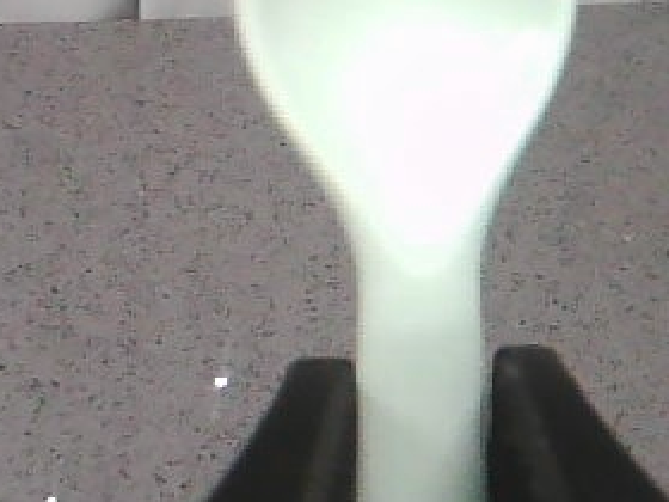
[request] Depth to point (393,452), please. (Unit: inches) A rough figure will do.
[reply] Close to 5 inches.
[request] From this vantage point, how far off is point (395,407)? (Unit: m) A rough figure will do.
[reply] It's 0.12 meters away.
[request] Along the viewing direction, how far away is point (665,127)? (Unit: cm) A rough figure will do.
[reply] The camera is 66 centimeters from point (665,127).
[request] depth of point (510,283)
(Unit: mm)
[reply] That's 573 millimeters.
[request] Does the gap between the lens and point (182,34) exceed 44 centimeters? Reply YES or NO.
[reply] YES
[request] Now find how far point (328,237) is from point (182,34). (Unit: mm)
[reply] 170 millimeters
